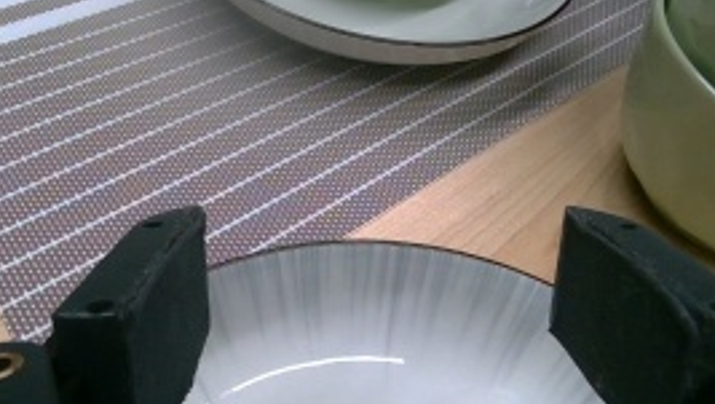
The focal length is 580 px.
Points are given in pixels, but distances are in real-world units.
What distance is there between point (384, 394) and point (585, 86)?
0.175m

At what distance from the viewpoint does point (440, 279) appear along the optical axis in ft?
0.487

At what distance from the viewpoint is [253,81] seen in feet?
0.767

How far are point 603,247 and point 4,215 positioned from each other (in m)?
0.176

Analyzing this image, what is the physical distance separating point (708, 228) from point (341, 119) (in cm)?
13.1

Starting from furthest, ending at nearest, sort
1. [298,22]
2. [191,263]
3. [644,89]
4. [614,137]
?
[614,137], [298,22], [644,89], [191,263]

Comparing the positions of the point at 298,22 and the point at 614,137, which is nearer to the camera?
the point at 298,22

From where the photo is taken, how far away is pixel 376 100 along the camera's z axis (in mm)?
237

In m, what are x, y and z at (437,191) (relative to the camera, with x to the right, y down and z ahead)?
(0.029, -0.004, 0.212)

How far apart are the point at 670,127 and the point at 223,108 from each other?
0.501 ft

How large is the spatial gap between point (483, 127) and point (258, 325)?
0.441ft

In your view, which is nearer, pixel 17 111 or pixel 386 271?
pixel 386 271

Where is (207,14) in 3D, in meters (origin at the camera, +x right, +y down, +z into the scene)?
(-0.067, -0.083, 0.256)

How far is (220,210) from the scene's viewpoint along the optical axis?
194mm

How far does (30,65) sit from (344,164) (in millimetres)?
129

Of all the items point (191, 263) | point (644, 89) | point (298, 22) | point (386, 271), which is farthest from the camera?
point (298, 22)

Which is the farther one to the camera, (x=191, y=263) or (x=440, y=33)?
(x=440, y=33)

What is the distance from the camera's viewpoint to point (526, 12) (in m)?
0.260

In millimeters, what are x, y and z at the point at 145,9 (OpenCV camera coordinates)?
(-93, -85, 252)

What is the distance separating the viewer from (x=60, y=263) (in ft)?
0.568

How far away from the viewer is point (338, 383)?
0.495 ft

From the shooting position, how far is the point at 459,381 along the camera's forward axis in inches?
6.00

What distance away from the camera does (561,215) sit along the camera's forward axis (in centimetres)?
21.4
